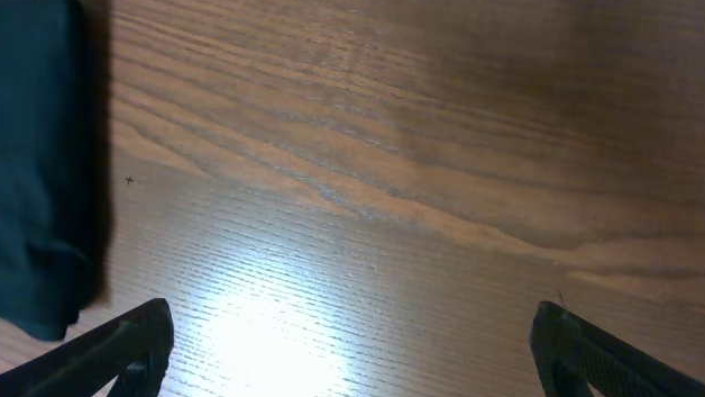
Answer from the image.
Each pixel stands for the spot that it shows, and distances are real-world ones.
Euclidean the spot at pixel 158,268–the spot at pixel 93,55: 0.155 metres
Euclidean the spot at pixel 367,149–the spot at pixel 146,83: 0.160 metres
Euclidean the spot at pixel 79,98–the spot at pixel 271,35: 0.139 metres
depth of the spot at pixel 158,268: 0.255 metres
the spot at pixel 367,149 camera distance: 0.238 metres
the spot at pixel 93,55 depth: 0.251 metres
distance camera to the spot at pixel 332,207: 0.243 metres
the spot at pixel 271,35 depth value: 0.239 metres
